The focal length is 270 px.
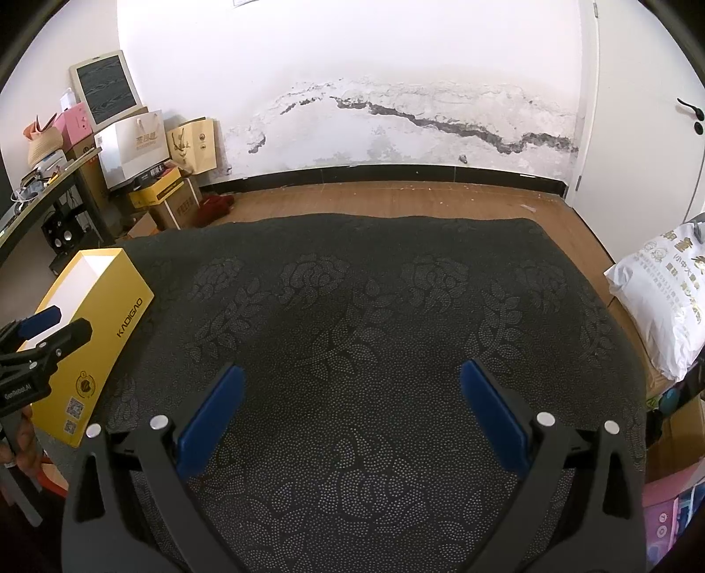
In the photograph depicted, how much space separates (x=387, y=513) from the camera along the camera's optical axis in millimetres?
164

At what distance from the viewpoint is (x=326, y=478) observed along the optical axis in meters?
0.190

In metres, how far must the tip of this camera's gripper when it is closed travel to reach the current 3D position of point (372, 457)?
0.132

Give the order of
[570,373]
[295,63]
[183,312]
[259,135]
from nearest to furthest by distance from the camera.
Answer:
[570,373] < [183,312] < [295,63] < [259,135]

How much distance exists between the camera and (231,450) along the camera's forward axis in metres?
0.207

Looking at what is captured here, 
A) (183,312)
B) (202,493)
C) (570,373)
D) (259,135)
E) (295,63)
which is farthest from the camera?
(259,135)

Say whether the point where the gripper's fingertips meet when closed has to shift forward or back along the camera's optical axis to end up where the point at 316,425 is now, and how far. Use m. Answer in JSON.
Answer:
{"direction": "forward", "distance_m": 0.097}

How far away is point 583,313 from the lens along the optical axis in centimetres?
26.9

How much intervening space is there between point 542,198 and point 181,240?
6.033ft

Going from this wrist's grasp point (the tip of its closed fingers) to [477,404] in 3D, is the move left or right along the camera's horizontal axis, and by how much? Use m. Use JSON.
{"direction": "right", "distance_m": 0.048}

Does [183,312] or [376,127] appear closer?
[183,312]

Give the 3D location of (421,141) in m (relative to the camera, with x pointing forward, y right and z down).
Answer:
(1.316, 0.376, -0.831)

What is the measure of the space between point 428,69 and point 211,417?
1556 millimetres

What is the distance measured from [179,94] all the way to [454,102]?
1657mm

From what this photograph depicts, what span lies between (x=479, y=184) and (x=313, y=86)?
3.674 ft

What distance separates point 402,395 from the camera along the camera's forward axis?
0.240 meters

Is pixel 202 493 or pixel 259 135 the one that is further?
pixel 259 135

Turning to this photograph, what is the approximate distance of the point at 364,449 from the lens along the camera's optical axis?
0.681 feet

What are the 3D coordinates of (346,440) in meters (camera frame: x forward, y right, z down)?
(0.214, -0.008, 0.135)

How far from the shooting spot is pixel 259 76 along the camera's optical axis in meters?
1.062

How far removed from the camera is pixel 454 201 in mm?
1317

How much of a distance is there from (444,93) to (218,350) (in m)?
1.510

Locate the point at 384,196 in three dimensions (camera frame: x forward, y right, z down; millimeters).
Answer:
(1384, 161, -497)

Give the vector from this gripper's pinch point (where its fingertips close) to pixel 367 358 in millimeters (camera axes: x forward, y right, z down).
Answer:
(142, 12, 35)

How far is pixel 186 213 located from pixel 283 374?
4.951 feet

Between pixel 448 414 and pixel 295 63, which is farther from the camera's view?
pixel 295 63

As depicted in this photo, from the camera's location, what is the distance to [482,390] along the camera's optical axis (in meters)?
0.090
